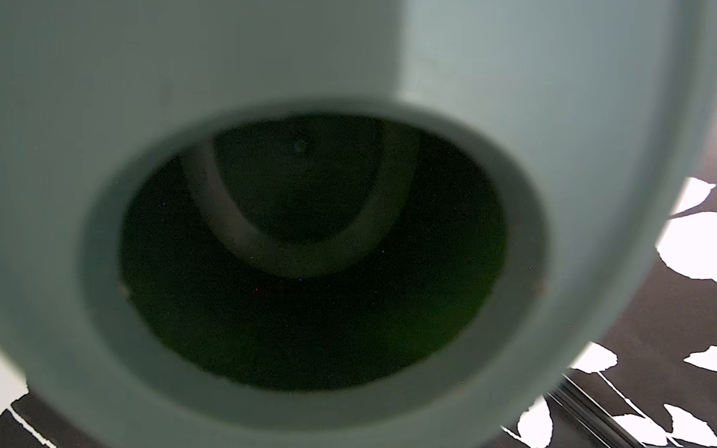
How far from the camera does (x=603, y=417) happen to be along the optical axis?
667mm

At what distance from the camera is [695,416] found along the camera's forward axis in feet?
1.880

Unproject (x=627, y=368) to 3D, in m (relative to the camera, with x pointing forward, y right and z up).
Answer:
(0.582, 0.406, -0.206)

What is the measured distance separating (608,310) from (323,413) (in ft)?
0.133

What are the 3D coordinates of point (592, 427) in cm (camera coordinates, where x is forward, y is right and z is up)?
(67.1, 41.3, -33.9)

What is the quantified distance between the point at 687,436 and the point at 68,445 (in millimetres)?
878

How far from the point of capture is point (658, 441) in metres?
0.645

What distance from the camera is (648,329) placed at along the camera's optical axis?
0.522m

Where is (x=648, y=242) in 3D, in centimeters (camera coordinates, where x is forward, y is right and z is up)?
(4.9, 3.7, -0.2)

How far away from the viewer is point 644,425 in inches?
25.12

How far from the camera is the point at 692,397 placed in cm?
55.4

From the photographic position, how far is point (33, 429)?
0.344 m

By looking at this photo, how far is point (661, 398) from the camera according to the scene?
58.5cm

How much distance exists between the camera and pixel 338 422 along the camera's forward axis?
0.150 feet
